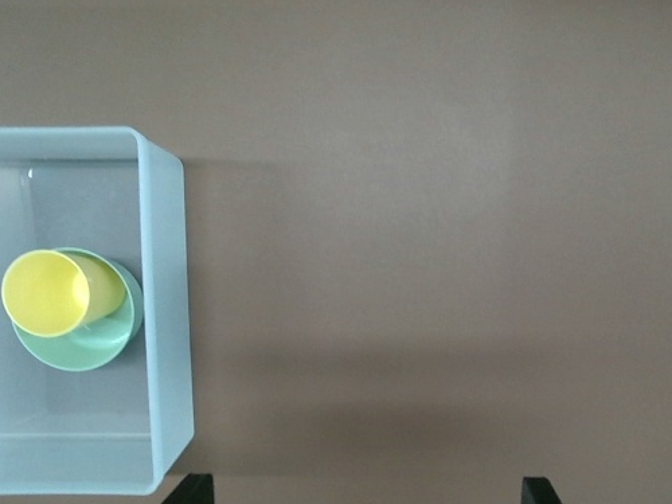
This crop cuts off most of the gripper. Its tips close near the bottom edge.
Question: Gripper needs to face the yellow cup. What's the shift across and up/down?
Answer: For the TCP to aim directly at the yellow cup, the required in-plane correction is 30.8 centimeters to the left and 3.1 centimeters up.

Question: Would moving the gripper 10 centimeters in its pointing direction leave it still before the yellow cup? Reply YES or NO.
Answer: YES

